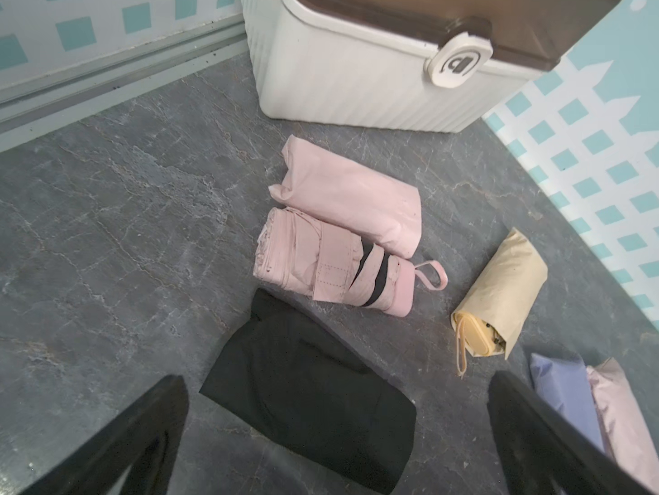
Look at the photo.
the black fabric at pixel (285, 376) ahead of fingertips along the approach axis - 3.9 in
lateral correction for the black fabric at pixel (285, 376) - left
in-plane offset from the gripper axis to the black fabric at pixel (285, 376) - left 1.5 in; down 4.7 in
